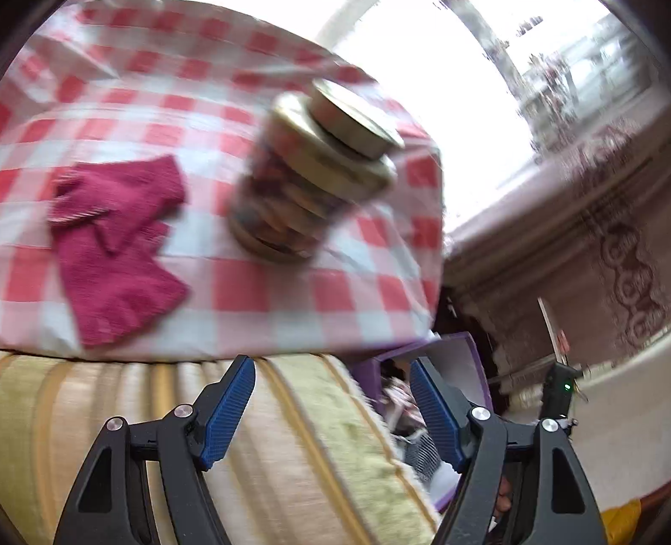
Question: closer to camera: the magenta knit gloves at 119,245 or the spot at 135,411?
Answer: The spot at 135,411

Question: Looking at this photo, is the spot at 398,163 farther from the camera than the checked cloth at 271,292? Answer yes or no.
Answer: Yes

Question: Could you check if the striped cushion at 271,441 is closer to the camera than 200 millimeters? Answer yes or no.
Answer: Yes

